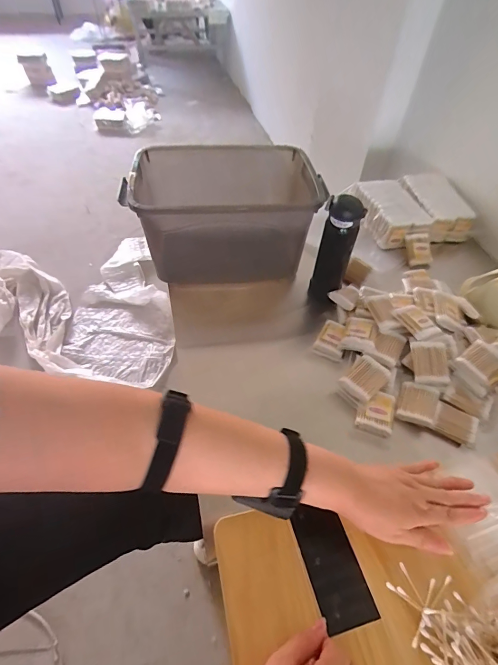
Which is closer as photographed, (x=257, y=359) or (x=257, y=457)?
(x=257, y=457)

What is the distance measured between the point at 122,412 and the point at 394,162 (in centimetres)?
118.5

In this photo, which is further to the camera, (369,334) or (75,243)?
(75,243)

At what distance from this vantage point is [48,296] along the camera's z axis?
1.31 m

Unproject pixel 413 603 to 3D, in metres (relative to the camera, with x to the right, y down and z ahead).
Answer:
(0.179, 0.294, 0.389)

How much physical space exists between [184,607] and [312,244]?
837mm

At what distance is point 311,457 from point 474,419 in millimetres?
364

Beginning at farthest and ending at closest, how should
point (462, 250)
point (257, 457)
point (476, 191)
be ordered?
1. point (476, 191)
2. point (462, 250)
3. point (257, 457)

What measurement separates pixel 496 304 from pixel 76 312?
1.24 metres

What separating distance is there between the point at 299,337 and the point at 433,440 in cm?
39.5

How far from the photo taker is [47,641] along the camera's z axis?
71.0 cm

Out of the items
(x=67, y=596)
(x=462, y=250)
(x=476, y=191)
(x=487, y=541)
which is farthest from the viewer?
(x=476, y=191)

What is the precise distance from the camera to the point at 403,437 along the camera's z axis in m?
0.59

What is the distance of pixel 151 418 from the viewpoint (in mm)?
300

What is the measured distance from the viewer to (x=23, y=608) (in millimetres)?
419

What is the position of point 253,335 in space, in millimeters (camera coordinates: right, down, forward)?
(11, 7, 908)

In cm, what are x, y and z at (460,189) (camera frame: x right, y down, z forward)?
(61.9, -41.8, 104.7)

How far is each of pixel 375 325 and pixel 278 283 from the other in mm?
250

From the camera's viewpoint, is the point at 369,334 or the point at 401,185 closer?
the point at 369,334

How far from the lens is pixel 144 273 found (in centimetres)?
143.1

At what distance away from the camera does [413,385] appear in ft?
2.00

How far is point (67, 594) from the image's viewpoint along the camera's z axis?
0.76 m

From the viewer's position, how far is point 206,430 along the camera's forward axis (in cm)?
32.3
